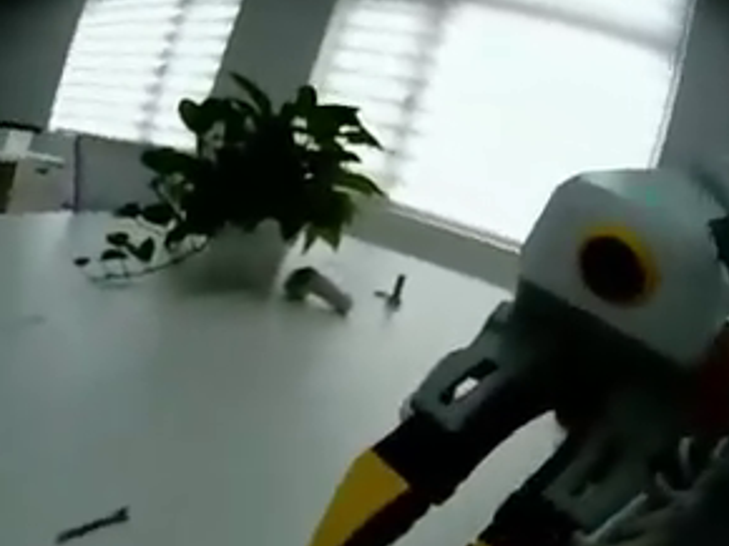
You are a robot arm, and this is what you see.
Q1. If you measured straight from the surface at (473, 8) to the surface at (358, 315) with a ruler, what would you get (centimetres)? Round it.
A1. 218 centimetres.

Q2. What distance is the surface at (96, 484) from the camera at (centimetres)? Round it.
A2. 30 centimetres.

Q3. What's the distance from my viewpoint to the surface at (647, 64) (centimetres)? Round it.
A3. 216 centimetres.

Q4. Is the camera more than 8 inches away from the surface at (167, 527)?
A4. Yes.

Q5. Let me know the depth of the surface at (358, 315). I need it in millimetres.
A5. 920 millimetres.

